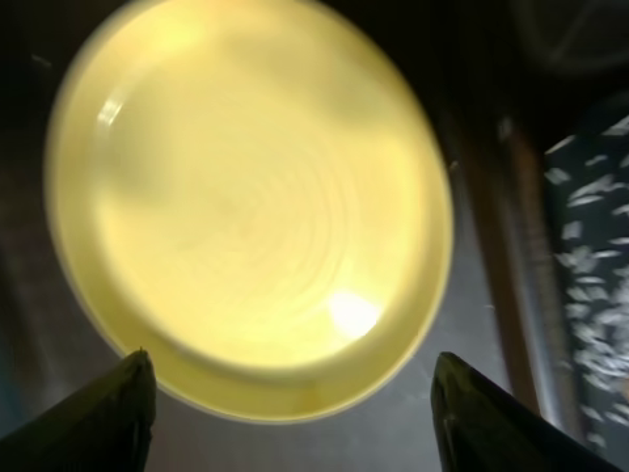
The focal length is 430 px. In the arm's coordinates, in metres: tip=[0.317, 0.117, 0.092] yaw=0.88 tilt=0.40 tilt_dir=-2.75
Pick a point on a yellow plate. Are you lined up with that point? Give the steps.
Yellow plate: pixel (249, 192)
Where the gripper would land: (366, 267)
Error right in the picture: about -0.053 m
Error up in the picture: about 0.029 m
Picture right, in the arm's axes = (cos(yaw), sin(yaw)) = (cos(0.88), sin(0.88)) = (0.637, 0.771)
Picture up, in the arm's axes = (-sin(yaw), cos(yaw)) = (-0.771, 0.637)
Move = error right * picture right + error up * picture up = -0.053 * (0.637, 0.771) + 0.029 * (-0.771, 0.637) = (-0.056, -0.022) m
Goal = tip + move = (0.317, 0.117) + (-0.056, -0.022) = (0.261, 0.095) m
Distance to move = sqrt((-0.056)^2 + (-0.022)^2) = 0.060 m
Lined up (within 0.02 m)? 0.060 >= 0.02, so no
